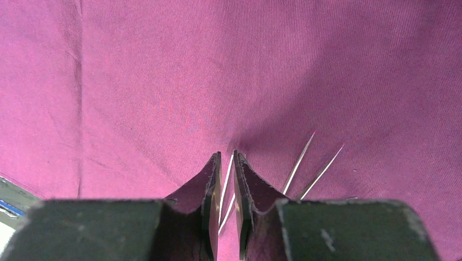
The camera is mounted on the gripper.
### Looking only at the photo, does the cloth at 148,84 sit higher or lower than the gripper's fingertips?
higher

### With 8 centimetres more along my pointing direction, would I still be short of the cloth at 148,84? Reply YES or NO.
NO

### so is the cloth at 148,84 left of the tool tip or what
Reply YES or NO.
YES

